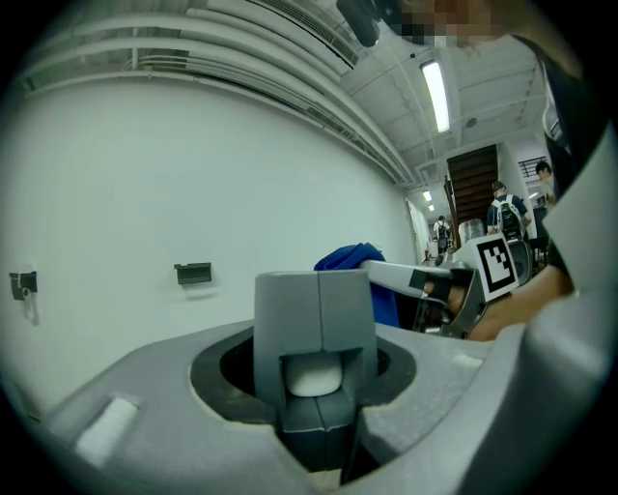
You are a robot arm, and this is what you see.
<question>Let me know the depth of the cloth @ <352, 261>.</question>
<answer>0.178 metres</answer>
<question>Farther one, point <261, 148> or point <427, 246>?</question>
<answer>point <427, 246></answer>
<question>Which object lies further away from the lens, point <377, 296> or point <231, 193>?</question>
<answer>point <231, 193></answer>
<question>Report the point-to-point distance between point <377, 296> and the cloth @ <352, 261>.</question>
<answer>0.055 metres</answer>
<question>Need depth of point <299, 269> from the camera.</question>
<answer>1.042 metres</answer>
<question>Tell me the distance between the camera and point <423, 218>.</question>
<answer>4.643 metres</answer>
